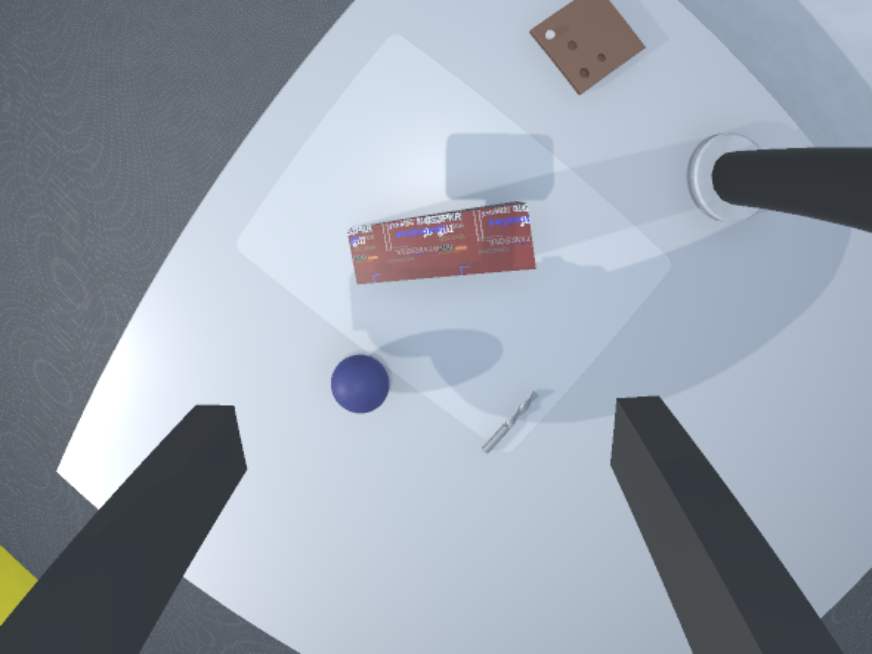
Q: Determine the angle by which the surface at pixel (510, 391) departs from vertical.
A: 90 degrees
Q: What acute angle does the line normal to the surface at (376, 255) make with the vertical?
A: 22 degrees
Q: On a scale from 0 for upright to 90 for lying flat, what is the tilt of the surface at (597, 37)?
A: 90 degrees
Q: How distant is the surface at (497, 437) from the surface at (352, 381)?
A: 16.3 cm
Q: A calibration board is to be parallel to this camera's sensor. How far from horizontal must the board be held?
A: 15 degrees
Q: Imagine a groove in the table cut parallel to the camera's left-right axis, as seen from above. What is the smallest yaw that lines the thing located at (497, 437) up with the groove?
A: 52 degrees
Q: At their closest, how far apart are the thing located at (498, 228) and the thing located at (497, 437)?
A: 13.4 cm
